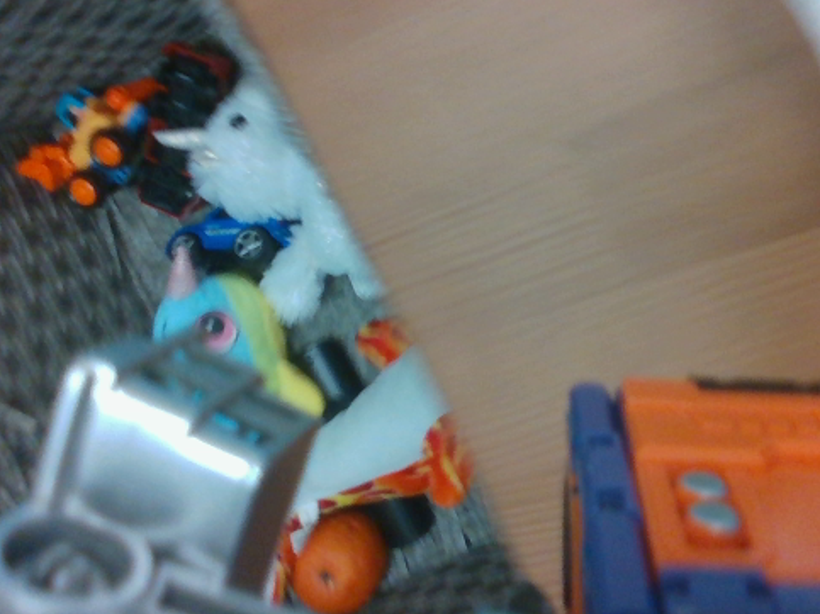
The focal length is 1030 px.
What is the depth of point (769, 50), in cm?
25.3
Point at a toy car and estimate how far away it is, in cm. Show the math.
Position in the image: (219, 236)
Opposite edges: (177, 232), (280, 249)
Span in the image = sqrt((280 - 177)**2 + (249 - 232)**2) = 104 px
Real span ~ 7.9 cm
Distance = focal length * real span / span in the image = 1030 * 7.9 / 104 = 78.2 cm
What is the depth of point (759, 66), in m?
0.254
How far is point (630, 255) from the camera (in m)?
0.271
